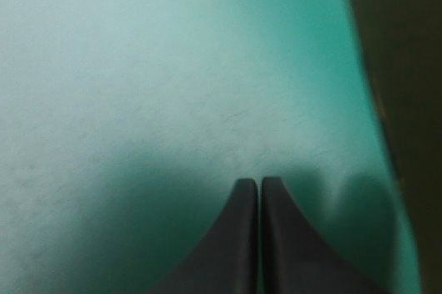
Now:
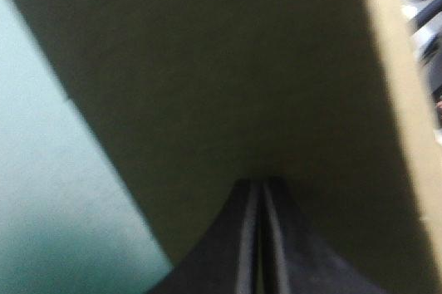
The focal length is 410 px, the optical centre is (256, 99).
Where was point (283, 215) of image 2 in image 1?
on the gripper
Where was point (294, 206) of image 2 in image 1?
on the gripper
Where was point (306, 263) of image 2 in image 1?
on the gripper
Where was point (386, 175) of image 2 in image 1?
out of view
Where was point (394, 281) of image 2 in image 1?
out of view
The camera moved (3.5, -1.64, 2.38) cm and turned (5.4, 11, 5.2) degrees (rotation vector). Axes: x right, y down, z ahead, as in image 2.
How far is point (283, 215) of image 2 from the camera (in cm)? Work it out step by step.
In image 1: it moves with the camera, so can't triangulate
Depth ≈ 9.2 cm
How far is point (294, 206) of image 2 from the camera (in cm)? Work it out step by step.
In image 1: it moves with the camera, so can't triangulate
Depth ≈ 9.8 cm
